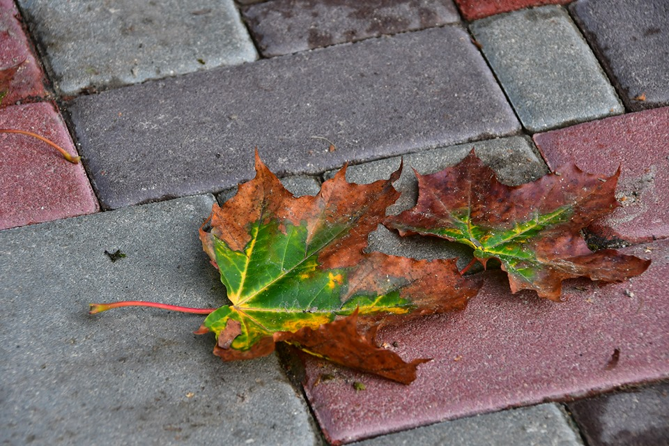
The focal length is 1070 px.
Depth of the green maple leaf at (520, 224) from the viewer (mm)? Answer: around 495 millimetres
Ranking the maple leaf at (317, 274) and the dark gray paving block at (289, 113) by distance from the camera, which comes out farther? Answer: the dark gray paving block
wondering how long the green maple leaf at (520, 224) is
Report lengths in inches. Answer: around 4.8 inches
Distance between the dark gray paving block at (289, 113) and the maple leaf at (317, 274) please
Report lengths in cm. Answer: around 13.2 centimetres
